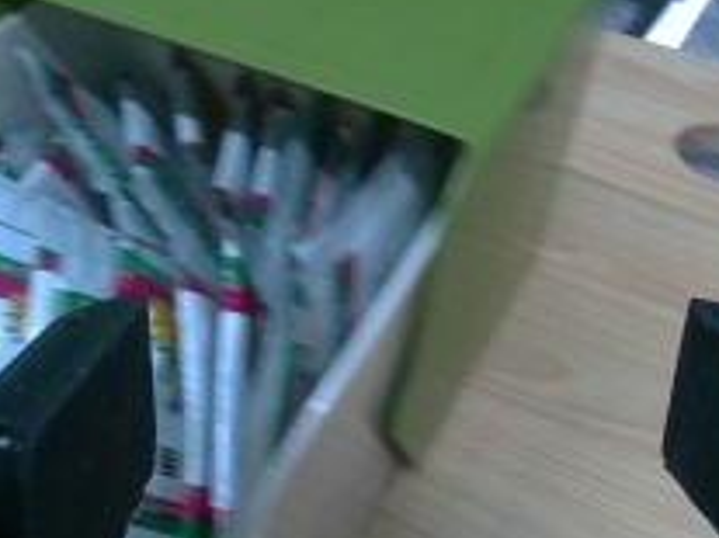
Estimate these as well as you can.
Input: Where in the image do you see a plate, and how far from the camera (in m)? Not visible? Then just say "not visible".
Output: not visible
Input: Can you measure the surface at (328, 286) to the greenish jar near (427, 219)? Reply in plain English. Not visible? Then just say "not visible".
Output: not visible
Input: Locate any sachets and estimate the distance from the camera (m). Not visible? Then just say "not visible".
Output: (123, 269), 0.189 m
